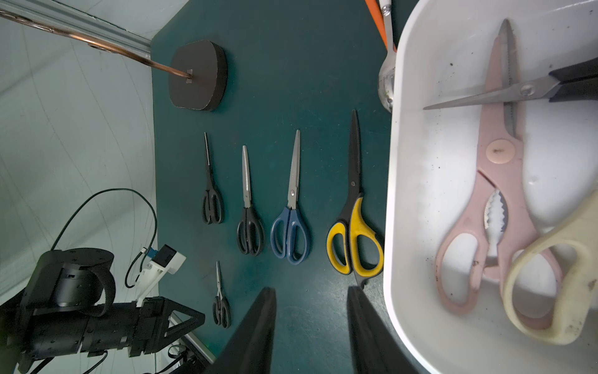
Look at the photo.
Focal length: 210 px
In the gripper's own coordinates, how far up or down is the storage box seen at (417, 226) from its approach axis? down by 25 millimeters
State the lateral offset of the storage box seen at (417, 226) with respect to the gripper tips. right by 95 millimeters
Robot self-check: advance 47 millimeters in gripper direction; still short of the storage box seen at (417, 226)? yep
